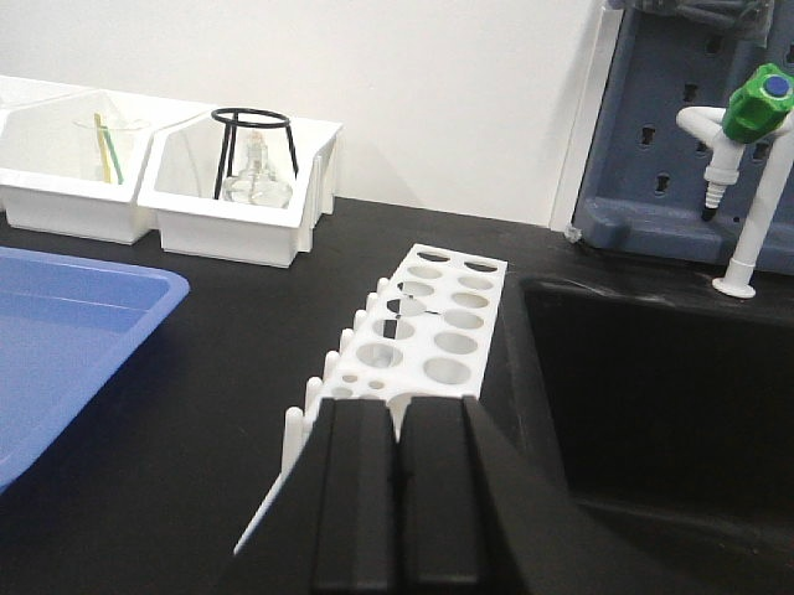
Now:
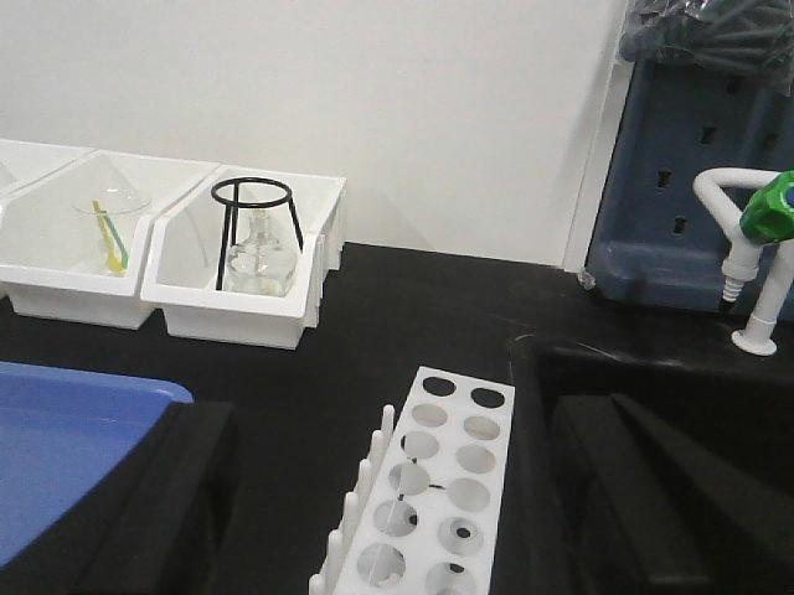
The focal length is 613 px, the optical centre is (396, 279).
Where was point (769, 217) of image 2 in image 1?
[749, 106]
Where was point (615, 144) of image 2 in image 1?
[602, 101]
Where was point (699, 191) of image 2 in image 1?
[681, 120]
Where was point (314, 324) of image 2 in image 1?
[307, 248]
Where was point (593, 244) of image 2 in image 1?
[579, 203]
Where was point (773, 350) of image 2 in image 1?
[752, 293]
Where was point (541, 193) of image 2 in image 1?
[530, 152]
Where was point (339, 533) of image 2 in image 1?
[336, 353]
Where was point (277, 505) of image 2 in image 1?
[269, 375]
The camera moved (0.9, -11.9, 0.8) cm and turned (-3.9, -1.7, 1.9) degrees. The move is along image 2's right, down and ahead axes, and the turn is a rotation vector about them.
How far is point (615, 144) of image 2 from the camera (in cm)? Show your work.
Match in image 1: (602, 101)
Lens distortion: small
Corrected for the turn = (602, 101) rotated by (3.9, 1.7, -1.9) degrees = (621, 45)
Parallax in y = 45 - 144 = -99 px
Pixels from centre = 45 - 279 = -234 px
Depth = (focal length * move down - pixels from centre * move ahead) / parallax = (613 * (-11.9) - (-234) * 0.8) / (-99) = (-7294.7 - (-187.2)) / (-99) = -7107.5 / (-99) = 71.8 cm
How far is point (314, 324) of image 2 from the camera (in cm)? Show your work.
Match in image 1: (307, 248)
Lens distortion: small
Corrected for the turn = (307, 248) rotated by (3.9, 1.7, -1.9) degrees = (323, 209)
Parallax in y = 209 - 324 = -115 px
Pixels from centre = 209 - 279 = -70 px
Depth = (focal length * move down - pixels from centre * move ahead) / parallax = (613 * (-11.9) - (-70) * 0.8) / (-115) = (-7294.7 - (-56)) / (-115) = -7238.7 / (-115) = 62.9 cm
